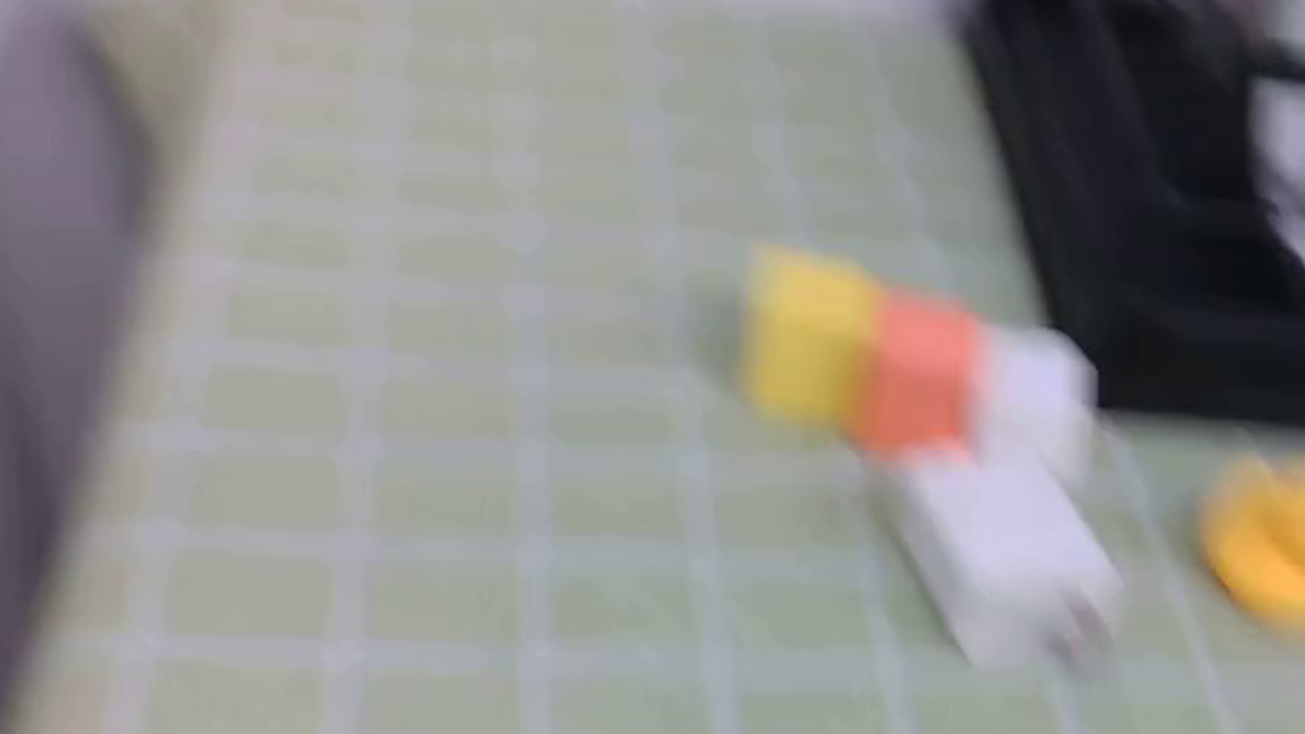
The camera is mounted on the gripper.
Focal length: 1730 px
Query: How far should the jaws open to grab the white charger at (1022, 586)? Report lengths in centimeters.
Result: 5 cm.
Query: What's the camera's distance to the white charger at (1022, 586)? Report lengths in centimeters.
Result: 48 cm.
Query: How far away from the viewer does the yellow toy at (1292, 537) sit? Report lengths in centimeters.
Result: 51 cm.
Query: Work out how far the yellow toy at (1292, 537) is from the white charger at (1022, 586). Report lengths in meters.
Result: 0.09 m.
